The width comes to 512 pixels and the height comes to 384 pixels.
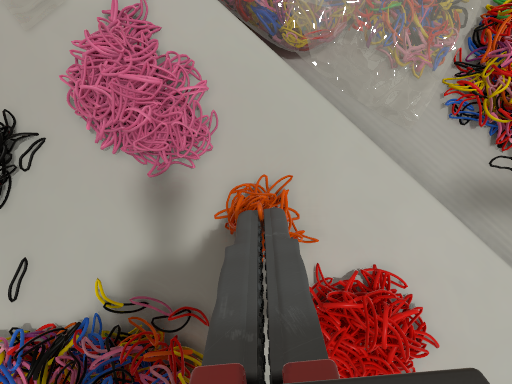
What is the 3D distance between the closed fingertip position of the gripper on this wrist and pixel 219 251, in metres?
0.045

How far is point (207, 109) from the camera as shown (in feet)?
0.690

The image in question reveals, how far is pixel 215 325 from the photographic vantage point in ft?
0.282

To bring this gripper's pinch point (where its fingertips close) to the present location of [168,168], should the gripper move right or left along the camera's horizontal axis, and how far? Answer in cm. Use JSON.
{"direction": "left", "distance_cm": 6.4}

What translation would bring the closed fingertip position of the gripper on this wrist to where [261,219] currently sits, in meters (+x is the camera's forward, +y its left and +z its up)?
(-0.012, 0.001, 0.003)

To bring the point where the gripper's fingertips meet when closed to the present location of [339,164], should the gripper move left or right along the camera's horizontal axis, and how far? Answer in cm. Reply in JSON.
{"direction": "right", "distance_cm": 5.2}

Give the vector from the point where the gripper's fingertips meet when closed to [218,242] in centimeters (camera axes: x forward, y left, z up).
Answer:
(3.0, 2.8, -1.6)

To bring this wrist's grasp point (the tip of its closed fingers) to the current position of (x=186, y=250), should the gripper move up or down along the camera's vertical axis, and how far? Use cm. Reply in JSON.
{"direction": "down", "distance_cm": 2.1}

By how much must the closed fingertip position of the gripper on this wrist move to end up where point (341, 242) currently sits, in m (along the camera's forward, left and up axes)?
(0.025, -0.051, -0.015)

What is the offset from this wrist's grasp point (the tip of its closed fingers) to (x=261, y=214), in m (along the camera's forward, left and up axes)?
(-0.016, 0.001, 0.006)

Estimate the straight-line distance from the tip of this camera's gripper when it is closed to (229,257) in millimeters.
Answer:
50

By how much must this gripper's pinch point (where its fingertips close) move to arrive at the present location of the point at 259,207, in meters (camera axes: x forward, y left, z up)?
(-0.017, 0.002, 0.009)

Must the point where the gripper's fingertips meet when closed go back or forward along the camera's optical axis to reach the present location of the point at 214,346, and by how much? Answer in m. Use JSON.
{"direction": "back", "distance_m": 0.088}

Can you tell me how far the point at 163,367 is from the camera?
173 mm

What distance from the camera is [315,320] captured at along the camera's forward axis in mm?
83

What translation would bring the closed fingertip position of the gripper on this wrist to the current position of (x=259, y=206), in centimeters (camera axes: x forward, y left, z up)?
(-1.7, 0.2, 1.0)

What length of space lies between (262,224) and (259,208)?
0.014m

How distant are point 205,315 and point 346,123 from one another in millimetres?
156

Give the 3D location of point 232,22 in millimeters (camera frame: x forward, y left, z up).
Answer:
(218, 17, 123)
